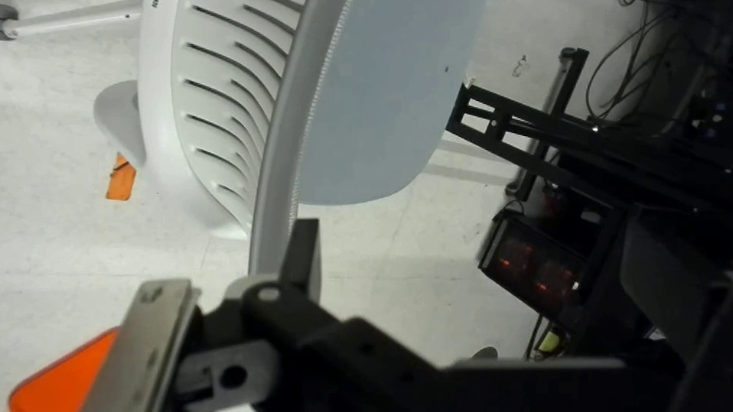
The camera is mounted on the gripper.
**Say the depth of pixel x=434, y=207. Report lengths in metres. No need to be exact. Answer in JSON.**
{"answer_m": 1.8}

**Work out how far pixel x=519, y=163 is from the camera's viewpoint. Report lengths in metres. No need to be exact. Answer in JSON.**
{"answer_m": 1.2}

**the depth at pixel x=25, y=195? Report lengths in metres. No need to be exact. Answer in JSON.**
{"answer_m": 1.1}

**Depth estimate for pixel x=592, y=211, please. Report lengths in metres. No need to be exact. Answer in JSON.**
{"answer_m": 2.0}

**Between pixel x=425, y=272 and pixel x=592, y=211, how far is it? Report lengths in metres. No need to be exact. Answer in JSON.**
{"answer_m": 0.7}

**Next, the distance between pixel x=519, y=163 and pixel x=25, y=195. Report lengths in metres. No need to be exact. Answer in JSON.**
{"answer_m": 1.0}

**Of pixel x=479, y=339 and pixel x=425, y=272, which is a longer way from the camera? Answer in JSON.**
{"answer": "pixel x=479, y=339"}

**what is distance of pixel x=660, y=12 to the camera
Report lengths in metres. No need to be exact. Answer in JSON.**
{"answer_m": 2.0}

